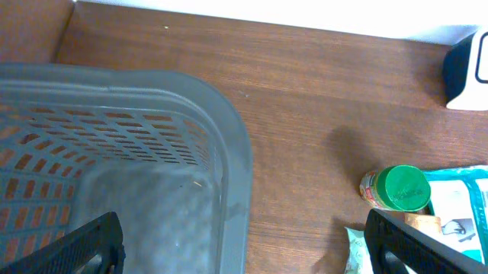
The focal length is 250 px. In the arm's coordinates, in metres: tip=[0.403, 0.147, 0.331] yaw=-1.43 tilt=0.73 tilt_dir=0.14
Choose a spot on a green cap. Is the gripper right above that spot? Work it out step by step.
Green cap: pixel (402, 183)
Spot straight below the gripper: (243, 218)
Error right in the picture ≈ 0.228 m
Error up in the picture ≈ 0.038 m
Picture right, in the arm's axes = (cos(yaw), sin(yaw)) = (cos(-1.43), sin(-1.43)) = (0.140, -0.990)
Picture up, in the arm's axes = (-sin(yaw), cos(yaw)) = (0.990, 0.140)
Move = error right * picture right + error up * picture up = 0.228 * (0.140, -0.990) + 0.038 * (0.990, 0.140) = (0.070, -0.220) m
Goal = tip + move = (0.403, 0.147) + (0.070, -0.220) = (0.473, -0.073) m
Distance to move = sqrt(0.070^2 + (-0.220)^2) = 0.231 m
Lined up (within 0.02 m)? 0.231 >= 0.02, so no
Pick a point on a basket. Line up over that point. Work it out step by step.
Basket: pixel (126, 144)
Spot straight below the gripper: (243, 218)
Error right in the picture ≈ -0.149 m
Error up in the picture ≈ 0.081 m
Picture right, in the arm's axes = (cos(yaw), sin(yaw)) = (cos(-1.43), sin(-1.43)) = (0.140, -0.990)
Picture up, in the arm's axes = (-sin(yaw), cos(yaw)) = (0.990, 0.140)
Move = error right * picture right + error up * picture up = -0.149 * (0.140, -0.990) + 0.081 * (0.990, 0.140) = (0.059, 0.159) m
Goal = tip + move = (0.403, 0.147) + (0.059, 0.159) = (0.462, 0.306) m
Distance to move = sqrt(0.059^2 + 0.159^2) = 0.170 m
Lined up already (within 0.02 m)? 0.170 >= 0.02, so no
